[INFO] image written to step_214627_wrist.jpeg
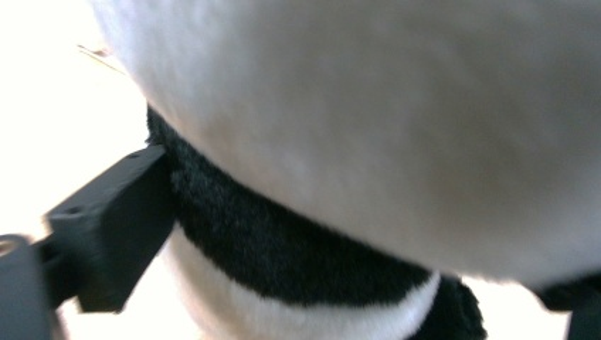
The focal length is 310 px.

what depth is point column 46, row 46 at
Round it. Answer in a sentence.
The camera is 30 cm from point column 46, row 46.
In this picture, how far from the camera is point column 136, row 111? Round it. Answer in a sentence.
I'd say 24 cm.
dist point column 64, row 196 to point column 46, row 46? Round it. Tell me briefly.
~20 cm
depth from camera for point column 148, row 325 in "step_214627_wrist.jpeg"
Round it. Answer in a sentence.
Point column 148, row 325 in "step_214627_wrist.jpeg" sits about 15 cm away.
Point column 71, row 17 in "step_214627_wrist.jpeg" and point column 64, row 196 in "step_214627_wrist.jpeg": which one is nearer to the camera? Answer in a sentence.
Point column 64, row 196 in "step_214627_wrist.jpeg" sits closer.
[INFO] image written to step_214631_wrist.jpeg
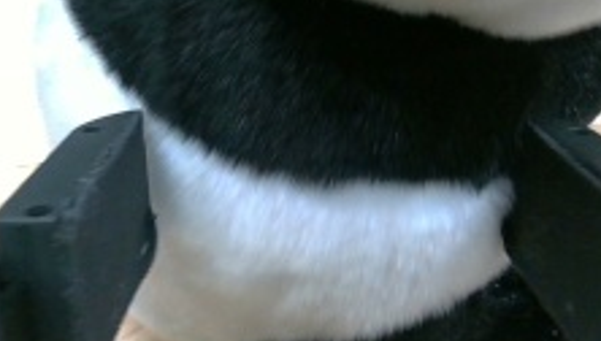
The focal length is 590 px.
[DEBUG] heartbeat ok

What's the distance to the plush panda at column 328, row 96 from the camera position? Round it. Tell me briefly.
9 cm from the camera.
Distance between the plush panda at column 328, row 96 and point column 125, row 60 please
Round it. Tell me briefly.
Somewhere around 3 cm.
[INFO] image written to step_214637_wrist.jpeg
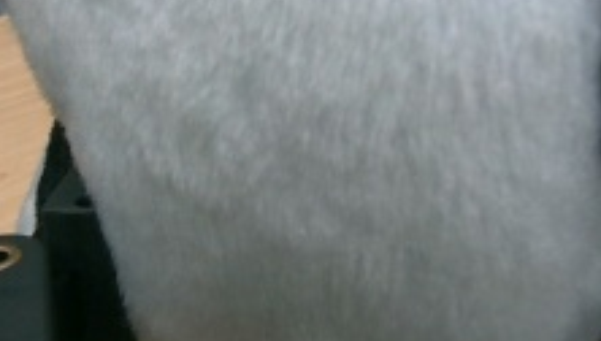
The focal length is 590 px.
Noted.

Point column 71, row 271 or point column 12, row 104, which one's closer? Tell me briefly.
Looks like point column 71, row 271.
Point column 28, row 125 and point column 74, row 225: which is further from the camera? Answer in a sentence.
Point column 28, row 125 is more distant.
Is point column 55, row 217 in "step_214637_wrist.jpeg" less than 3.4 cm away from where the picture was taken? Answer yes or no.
No
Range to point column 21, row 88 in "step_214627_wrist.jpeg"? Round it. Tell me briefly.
26 cm from the camera.
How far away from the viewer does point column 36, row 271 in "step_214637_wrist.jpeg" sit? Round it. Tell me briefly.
About 7 cm from the camera.
